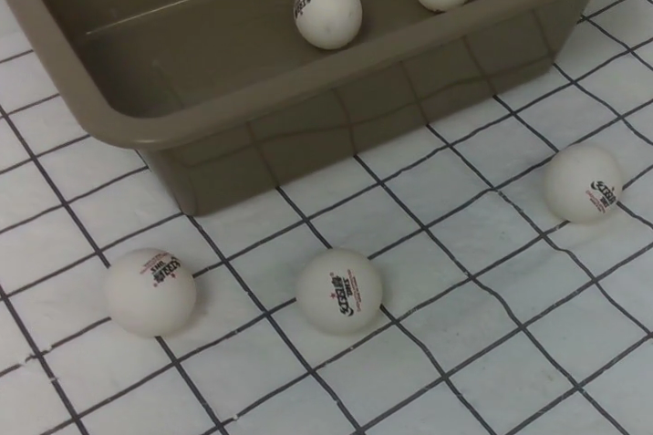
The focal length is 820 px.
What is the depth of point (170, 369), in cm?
37.8
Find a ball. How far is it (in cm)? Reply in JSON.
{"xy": [148, 277], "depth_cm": 36.2}
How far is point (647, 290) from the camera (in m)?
0.417
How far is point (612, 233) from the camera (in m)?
0.438
